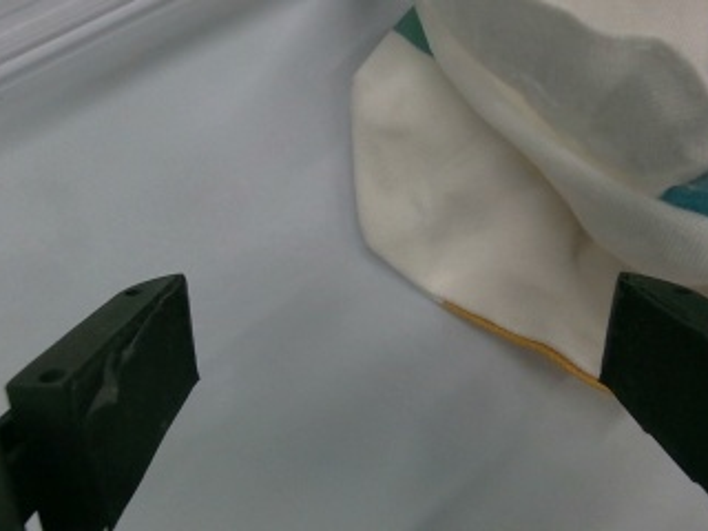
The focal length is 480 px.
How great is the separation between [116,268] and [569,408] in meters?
0.156

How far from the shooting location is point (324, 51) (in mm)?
163

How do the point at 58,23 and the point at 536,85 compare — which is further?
the point at 58,23

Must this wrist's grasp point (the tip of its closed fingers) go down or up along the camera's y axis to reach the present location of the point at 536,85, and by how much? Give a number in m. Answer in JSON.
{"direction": "up", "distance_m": 0.047}

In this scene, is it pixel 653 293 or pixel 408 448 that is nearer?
pixel 653 293

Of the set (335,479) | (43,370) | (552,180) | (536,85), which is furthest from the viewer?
(335,479)

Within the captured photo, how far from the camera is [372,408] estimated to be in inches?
6.11

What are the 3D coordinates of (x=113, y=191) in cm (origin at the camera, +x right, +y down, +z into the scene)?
(-7.6, -2.4, 15.2)

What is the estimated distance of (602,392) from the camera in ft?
0.538

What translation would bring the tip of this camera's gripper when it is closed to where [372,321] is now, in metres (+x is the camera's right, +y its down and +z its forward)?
(-0.003, 0.011, 0.044)

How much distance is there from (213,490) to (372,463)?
50 mm

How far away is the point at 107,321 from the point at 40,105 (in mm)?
116

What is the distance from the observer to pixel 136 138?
15.4cm

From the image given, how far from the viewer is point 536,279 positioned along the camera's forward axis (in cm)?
15.9

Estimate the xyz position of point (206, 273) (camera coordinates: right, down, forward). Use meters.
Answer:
(-0.047, 0.002, 0.153)

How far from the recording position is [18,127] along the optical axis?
0.150 metres

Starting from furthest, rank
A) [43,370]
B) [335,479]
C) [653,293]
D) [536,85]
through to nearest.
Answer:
[335,479] → [536,85] → [653,293] → [43,370]

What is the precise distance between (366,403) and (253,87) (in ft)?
0.363

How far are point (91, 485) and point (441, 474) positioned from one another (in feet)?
0.390

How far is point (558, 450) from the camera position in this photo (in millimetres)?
161

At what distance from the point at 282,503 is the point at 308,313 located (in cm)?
6.0

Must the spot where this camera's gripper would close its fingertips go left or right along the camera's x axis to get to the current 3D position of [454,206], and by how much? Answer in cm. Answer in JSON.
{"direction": "right", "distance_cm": 2.3}

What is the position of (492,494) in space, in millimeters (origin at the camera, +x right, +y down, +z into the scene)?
(45, 75, 157)

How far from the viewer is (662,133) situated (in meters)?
0.091

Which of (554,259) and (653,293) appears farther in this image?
(554,259)

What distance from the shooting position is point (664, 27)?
0.118m

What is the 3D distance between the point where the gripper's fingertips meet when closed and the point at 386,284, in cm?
4.5
